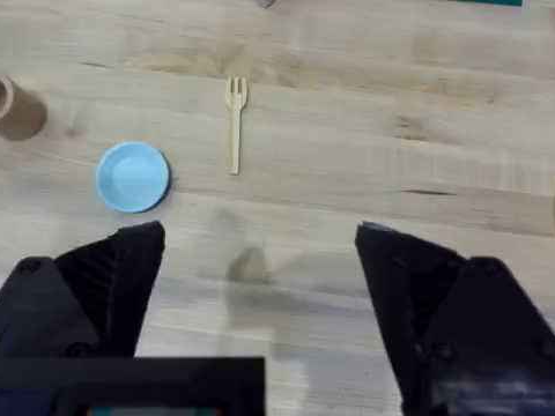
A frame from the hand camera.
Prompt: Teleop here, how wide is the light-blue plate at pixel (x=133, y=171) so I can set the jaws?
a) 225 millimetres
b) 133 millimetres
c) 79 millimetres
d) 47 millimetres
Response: c) 79 millimetres

